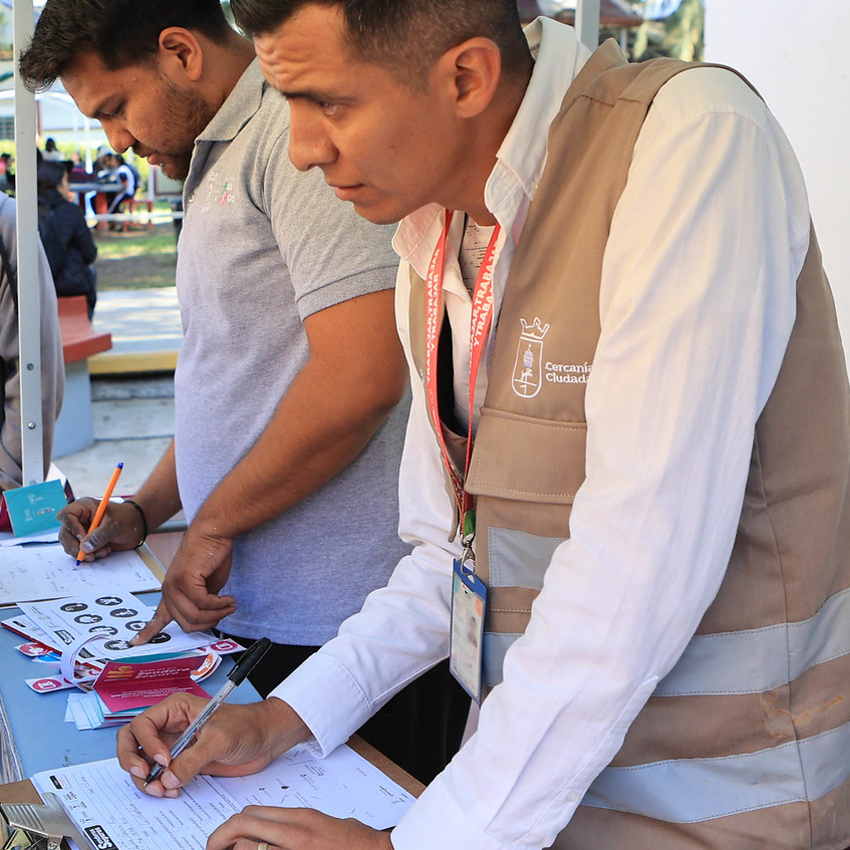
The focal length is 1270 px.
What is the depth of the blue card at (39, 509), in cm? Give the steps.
Opposite edges: (7, 517), (68, 502)
Actual size ≈ 12.5 cm
Size in pixels = √((68 - 7)² + (517 - 502)²) = 63 px
Distance = focal length × actual size / size in pixels = 1270 × 12.5 / 63 = 252.0 cm
